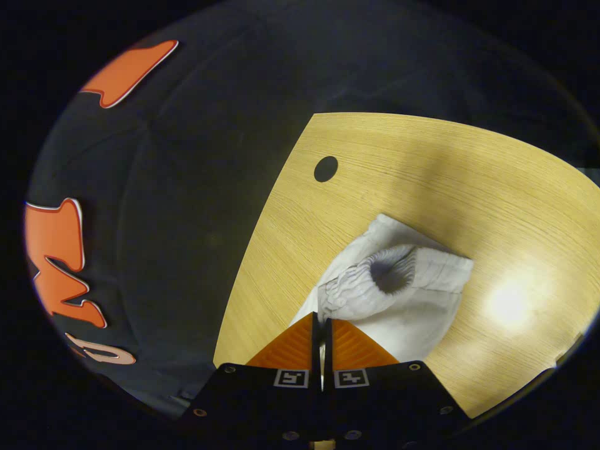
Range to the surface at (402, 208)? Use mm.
Around 234 mm.

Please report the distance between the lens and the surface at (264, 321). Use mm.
Around 399 mm.

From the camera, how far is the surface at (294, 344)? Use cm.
Around 9.5 cm.

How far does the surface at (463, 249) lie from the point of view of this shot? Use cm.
Around 16.5 cm.

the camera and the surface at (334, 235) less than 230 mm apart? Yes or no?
No.

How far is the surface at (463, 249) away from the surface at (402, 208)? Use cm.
Around 9.9 cm.

